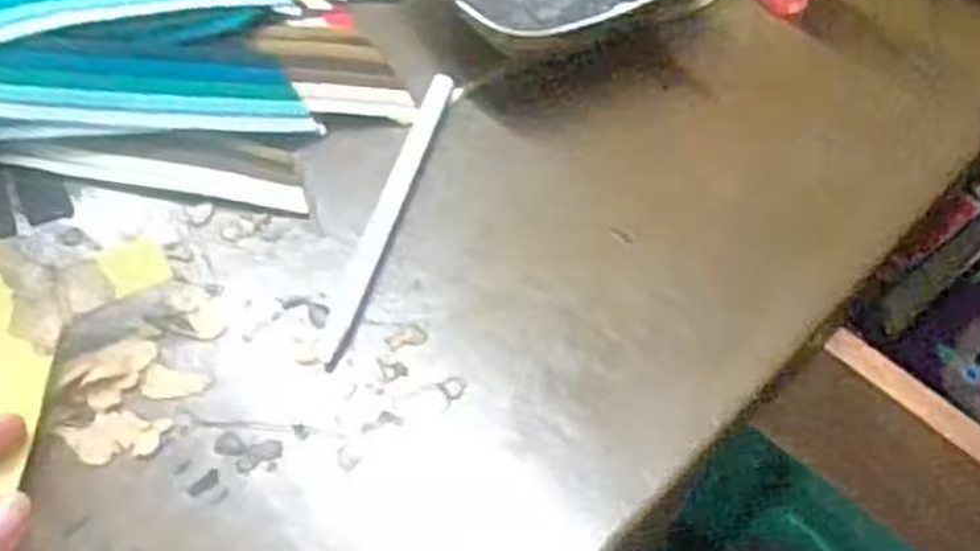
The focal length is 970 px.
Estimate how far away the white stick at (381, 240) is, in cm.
38.9
